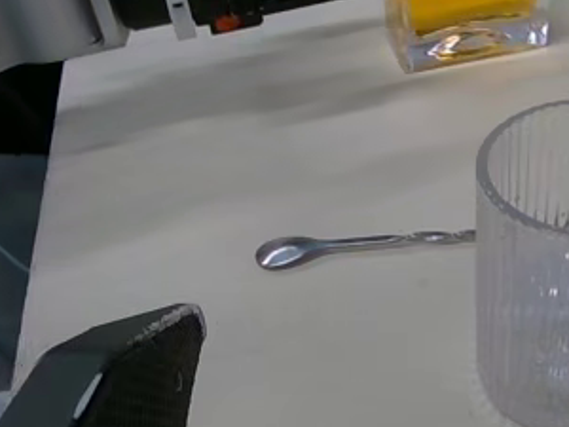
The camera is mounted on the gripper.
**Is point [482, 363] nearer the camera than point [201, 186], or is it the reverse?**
point [482, 363]

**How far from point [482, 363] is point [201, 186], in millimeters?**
181

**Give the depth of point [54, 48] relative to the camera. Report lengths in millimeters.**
387

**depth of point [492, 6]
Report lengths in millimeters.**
417

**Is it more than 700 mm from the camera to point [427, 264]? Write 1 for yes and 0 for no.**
0

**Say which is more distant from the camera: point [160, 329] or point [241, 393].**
point [241, 393]

